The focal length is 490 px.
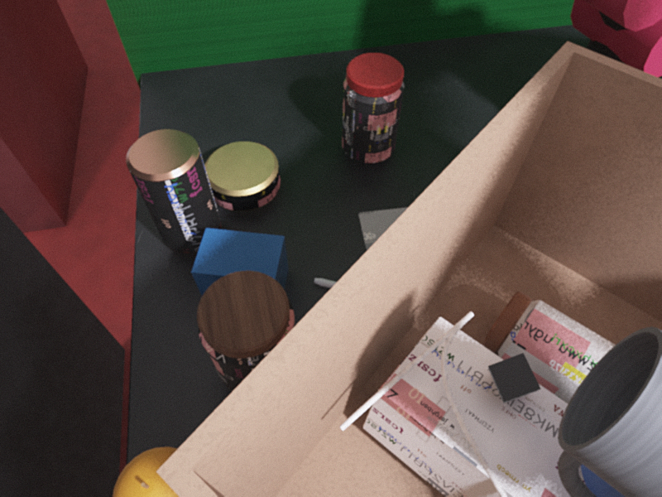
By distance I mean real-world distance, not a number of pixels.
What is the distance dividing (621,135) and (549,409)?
22.2 cm

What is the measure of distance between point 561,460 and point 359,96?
1.302 feet

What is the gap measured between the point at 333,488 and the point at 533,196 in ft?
1.081

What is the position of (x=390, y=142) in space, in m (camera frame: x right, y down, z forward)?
(0.072, -0.127, 0.583)

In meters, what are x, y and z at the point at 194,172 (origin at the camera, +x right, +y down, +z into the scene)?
(-0.125, -0.070, 0.448)

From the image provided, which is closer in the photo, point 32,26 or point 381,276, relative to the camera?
point 381,276

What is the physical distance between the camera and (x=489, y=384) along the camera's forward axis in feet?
1.222

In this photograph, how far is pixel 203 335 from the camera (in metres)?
0.360

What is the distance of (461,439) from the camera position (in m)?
0.340

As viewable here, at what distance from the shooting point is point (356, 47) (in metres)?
0.742

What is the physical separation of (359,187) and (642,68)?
303 mm

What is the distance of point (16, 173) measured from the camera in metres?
1.436

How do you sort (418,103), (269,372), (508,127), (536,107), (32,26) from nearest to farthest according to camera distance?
1. (269,372)
2. (508,127)
3. (536,107)
4. (418,103)
5. (32,26)

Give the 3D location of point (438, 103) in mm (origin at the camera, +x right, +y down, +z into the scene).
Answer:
(147, -199, 670)

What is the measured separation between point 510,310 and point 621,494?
0.553 feet

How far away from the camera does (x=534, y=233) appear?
51.5 cm

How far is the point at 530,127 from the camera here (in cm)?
39.3

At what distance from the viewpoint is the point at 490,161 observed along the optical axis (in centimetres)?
34.4

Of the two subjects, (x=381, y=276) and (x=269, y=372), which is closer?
(x=269, y=372)

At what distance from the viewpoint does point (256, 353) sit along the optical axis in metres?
0.360

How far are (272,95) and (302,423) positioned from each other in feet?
1.598

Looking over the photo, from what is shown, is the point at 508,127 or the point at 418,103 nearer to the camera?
the point at 508,127

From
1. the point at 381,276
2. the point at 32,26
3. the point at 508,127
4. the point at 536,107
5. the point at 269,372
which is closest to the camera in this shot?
the point at 269,372
